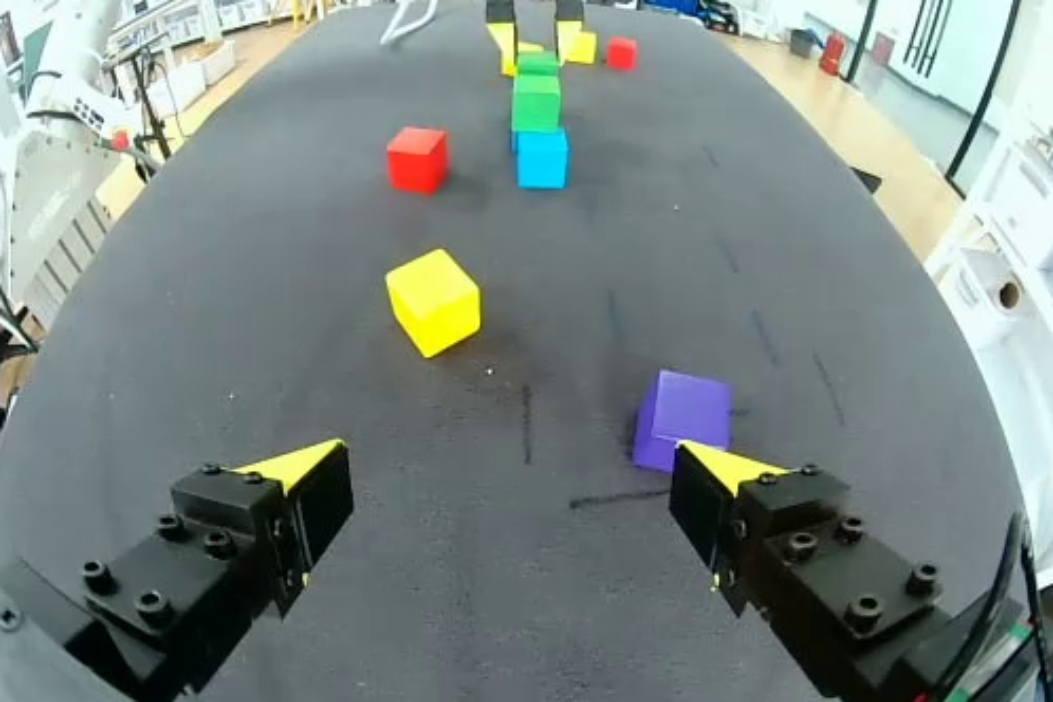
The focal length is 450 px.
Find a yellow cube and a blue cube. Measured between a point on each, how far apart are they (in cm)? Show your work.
Yellow cube: at (436, 301), depth ≈ 18.0 cm
Blue cube: at (544, 149), depth ≈ 26.7 cm
Offset in the image plane ≈ 10.4 cm
Depth offset = 26.7 − 18.0 = 8.7 cm
Straight-line distance = √(offset in the image plane² + depth offset²) = √(10.4² + 8.7²) = 13.6 cm
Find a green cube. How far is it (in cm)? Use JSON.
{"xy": [536, 89], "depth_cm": 26.7}
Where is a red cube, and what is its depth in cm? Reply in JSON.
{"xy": [417, 153], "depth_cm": 25.8}
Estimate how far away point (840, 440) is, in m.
0.169
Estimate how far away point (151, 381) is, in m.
0.174
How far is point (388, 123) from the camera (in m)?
0.342
